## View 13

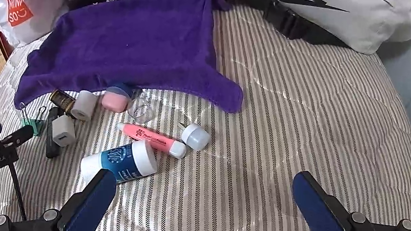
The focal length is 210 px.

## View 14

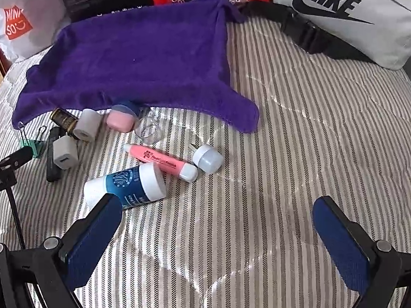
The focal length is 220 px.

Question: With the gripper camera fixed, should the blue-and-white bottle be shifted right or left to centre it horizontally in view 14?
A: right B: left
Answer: A

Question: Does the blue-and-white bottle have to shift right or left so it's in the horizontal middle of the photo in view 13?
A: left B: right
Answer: B

